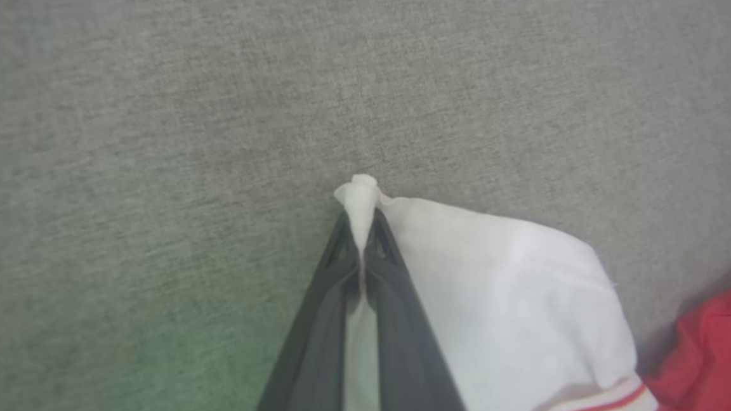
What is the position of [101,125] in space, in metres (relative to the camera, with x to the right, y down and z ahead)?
(-0.080, -0.024, 0.093)

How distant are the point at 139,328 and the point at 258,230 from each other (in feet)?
0.151

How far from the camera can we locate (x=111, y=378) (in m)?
0.095

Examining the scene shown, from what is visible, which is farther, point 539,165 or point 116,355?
point 539,165

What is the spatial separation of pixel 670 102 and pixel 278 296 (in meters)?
0.199

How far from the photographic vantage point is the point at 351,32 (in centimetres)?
10.8

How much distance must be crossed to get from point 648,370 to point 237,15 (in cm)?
23.2

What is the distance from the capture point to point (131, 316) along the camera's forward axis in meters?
0.096

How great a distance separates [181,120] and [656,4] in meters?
0.222

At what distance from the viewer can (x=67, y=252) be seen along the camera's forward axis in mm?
92

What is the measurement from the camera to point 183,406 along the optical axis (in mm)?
100

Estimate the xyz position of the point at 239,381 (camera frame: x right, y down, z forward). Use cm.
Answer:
(-4.1, 5.7, 10.3)

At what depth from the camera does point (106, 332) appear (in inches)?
3.73

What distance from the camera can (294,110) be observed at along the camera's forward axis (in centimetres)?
10.4

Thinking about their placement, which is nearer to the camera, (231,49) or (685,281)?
(231,49)

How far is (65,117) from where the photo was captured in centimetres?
9.2

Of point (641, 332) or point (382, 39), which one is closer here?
point (382, 39)

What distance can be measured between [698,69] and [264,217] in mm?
225

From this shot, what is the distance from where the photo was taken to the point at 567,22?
12.7 cm

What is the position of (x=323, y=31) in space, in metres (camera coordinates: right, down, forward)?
(-0.015, -0.061, 0.106)

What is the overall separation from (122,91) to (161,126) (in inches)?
0.63
